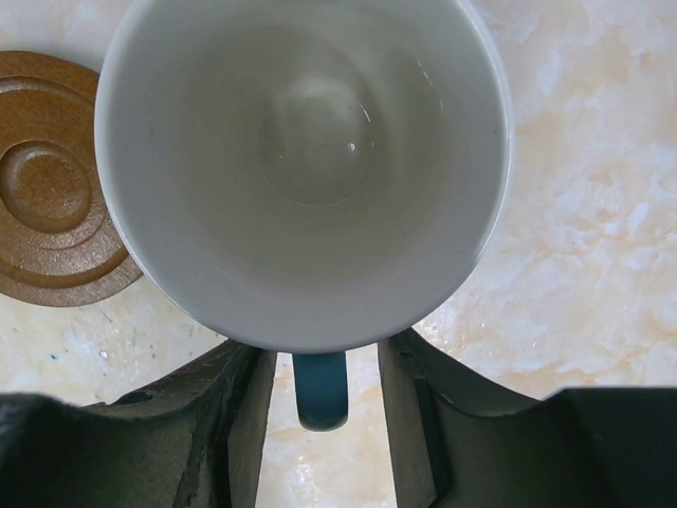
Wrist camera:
the light blue cup at pixel [304, 156] offset from gripper (L/R): Left: 1.0 cm.
the coaster at pixel [65, 258] sideways distance from gripper: Left: 12.1 cm.
the coaster at pixel [65, 258] depth value: 18.8 cm.
